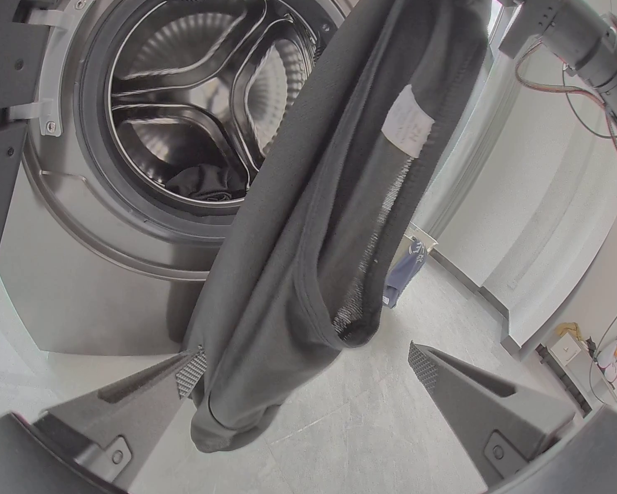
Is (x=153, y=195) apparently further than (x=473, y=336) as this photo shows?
No

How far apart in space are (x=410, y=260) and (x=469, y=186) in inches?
75.45

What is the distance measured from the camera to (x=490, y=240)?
5.908ft

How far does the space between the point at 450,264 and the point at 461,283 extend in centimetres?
23.8

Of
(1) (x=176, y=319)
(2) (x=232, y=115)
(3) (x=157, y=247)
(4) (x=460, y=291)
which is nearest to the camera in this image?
(3) (x=157, y=247)

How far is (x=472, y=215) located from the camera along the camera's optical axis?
1922 mm

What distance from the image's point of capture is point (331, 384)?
497mm

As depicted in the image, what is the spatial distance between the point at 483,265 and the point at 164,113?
8.644 ft

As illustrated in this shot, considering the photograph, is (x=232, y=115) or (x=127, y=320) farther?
(x=232, y=115)

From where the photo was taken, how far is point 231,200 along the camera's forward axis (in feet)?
1.052

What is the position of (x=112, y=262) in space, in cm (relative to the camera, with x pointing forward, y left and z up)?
(20.2, 23.7, -2.0)

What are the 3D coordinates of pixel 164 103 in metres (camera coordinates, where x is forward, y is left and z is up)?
(0.327, 0.288, 0.288)

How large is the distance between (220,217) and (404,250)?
54.7cm

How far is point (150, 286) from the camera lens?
0.830 feet

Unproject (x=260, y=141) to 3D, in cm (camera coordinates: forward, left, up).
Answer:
(49.4, 11.8, 26.4)

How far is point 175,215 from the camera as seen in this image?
0.230 m

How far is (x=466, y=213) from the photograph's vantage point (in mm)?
1968

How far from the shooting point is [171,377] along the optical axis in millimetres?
65

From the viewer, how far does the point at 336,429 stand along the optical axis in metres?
0.398

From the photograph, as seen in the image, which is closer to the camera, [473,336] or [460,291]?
[473,336]

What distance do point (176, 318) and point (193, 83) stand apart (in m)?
0.442

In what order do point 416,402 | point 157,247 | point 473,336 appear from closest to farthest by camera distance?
point 157,247
point 416,402
point 473,336

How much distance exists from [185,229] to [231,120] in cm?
31.4
